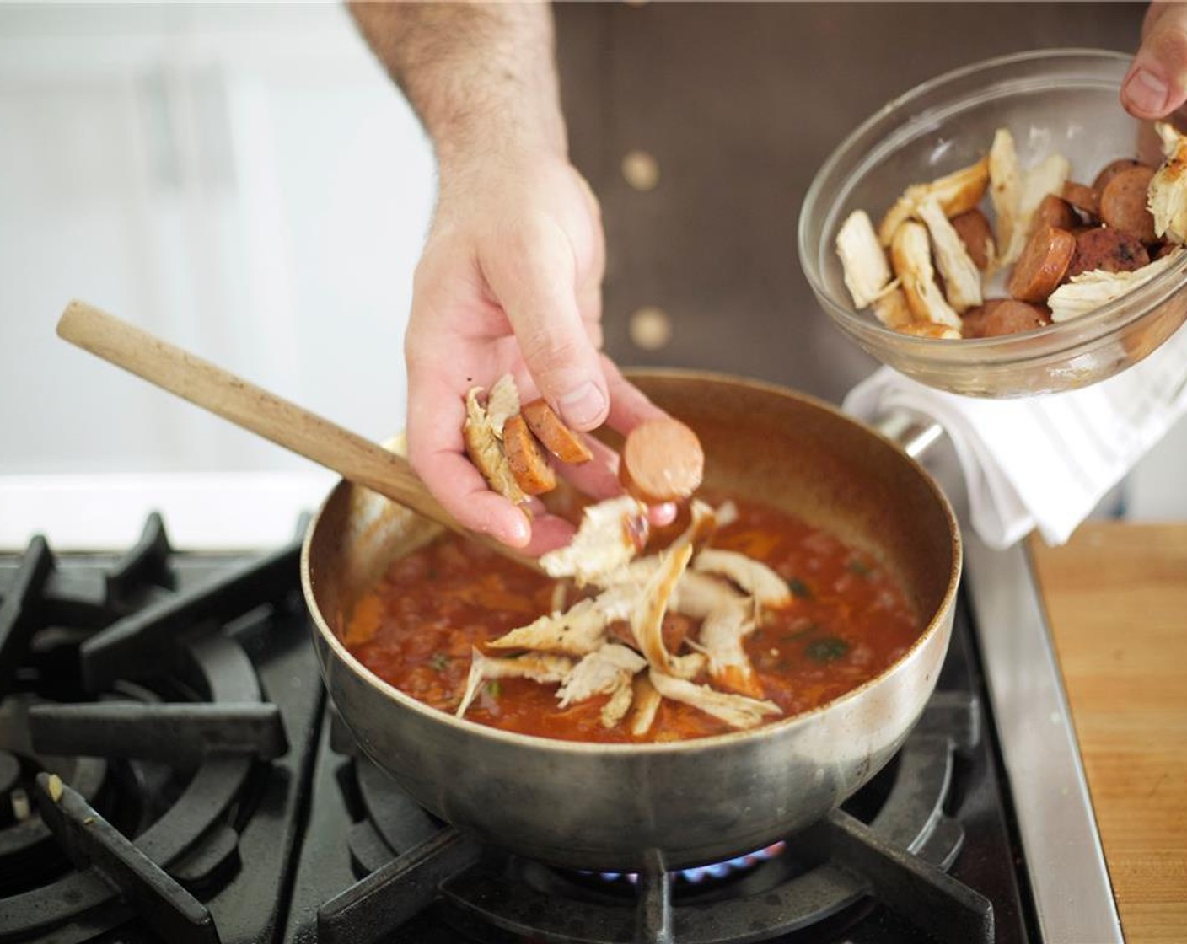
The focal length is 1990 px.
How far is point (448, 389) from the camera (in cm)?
80.4
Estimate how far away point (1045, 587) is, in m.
0.87
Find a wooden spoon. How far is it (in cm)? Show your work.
Position in the image: (258, 411)
Edge pixels: (66, 311), (539, 568)
Apparent size = sqrt((539 - 66)^2 + (568 - 311)^2) = 538 px
Actual size ≈ 21.0 cm
Depth = focal length * actual size / apparent size = 1990 * 21.0 / 538 = 77.7 cm
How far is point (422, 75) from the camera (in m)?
0.94
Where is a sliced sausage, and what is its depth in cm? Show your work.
Position in the image: (661, 461)
Edge pixels: (628, 490), (695, 433)
Apparent size = sqrt((695 - 628)^2 + (490 - 433)^2) = 88 px
Actual size ≈ 3.5 cm
Depth = focal length * actual size / apparent size = 1990 * 3.5 / 88 = 79.1 cm
